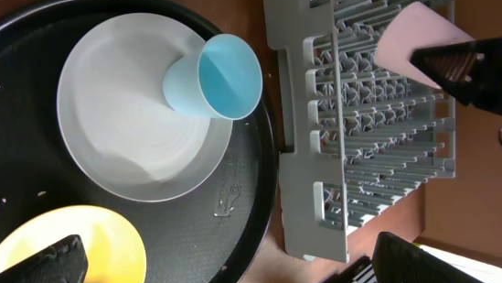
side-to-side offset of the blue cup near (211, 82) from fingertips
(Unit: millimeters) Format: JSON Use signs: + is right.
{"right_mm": -23}

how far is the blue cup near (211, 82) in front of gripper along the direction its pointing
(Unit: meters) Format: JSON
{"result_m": 0.260}

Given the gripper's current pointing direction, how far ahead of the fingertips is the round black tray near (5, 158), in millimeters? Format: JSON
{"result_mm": 138}

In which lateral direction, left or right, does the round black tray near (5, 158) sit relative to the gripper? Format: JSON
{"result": "left"}

